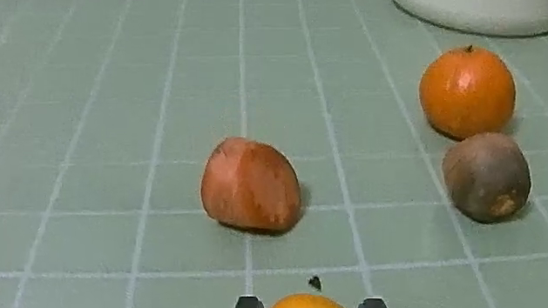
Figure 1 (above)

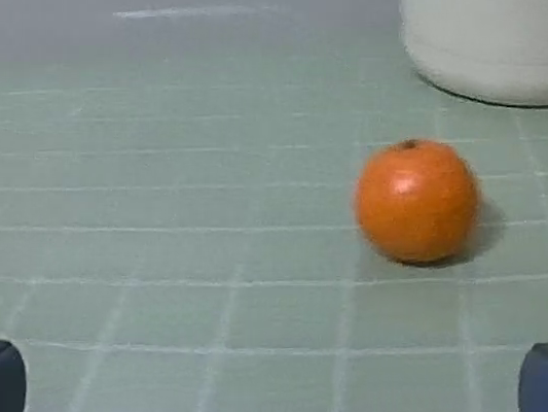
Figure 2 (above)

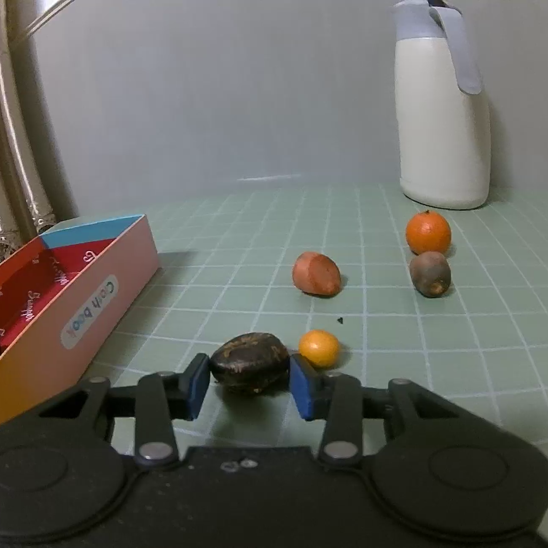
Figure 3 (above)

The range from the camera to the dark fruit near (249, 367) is 0.13 m.
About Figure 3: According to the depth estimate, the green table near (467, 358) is 0.14 m from the camera.
